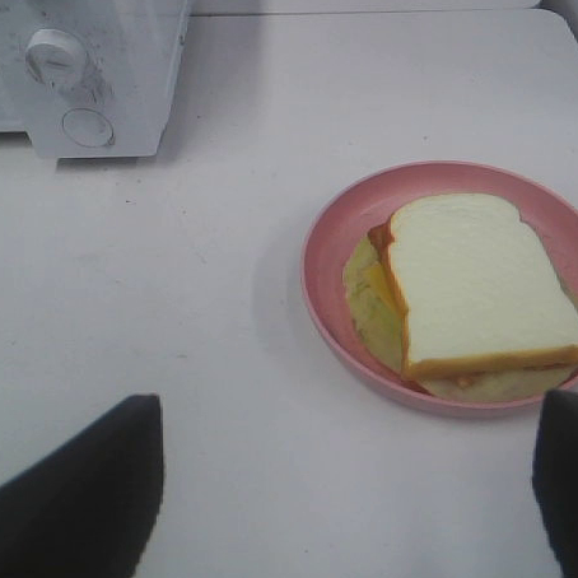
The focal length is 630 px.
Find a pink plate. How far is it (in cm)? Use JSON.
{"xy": [577, 252], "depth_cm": 45.1}
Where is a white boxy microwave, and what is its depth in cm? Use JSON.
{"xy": [74, 69], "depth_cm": 42.9}
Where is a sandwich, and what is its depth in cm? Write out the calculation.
Position in the image: (458, 303)
Opposite edges: (406, 206), (509, 399)
Size in the image = √((509 - 406)² + (399 - 206)²) = 219 px
Real size ≈ 14.1 cm
Depth = focal length · real size / size in the image = 630 · 14.1 / 219 = 40.6 cm
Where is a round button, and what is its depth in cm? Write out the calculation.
Position in the image: (88, 129)
Opposite edges: (63, 127), (111, 127)
Size in the image = 111 - 63 = 48 px
Real size ≈ 3.5 cm
Depth = focal length · real size / size in the image = 630 · 3.5 / 48 = 45.9 cm
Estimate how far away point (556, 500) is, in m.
0.11
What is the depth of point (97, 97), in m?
0.46
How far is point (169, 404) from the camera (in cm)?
39.0
